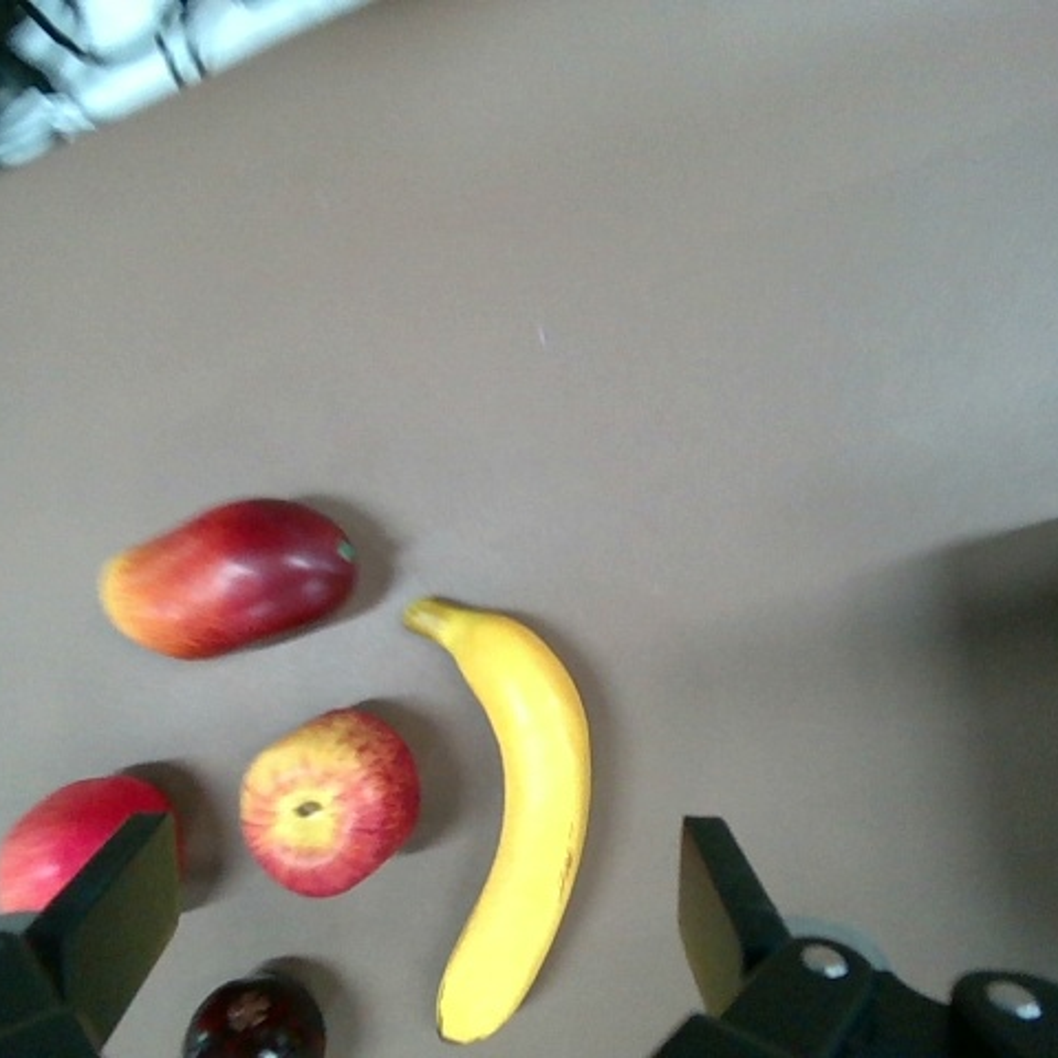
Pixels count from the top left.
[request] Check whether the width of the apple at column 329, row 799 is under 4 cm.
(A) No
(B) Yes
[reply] A
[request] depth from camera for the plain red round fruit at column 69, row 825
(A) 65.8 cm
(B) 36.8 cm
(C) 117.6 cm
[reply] B
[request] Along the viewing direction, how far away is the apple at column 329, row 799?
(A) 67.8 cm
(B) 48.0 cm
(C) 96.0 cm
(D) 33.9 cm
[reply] D
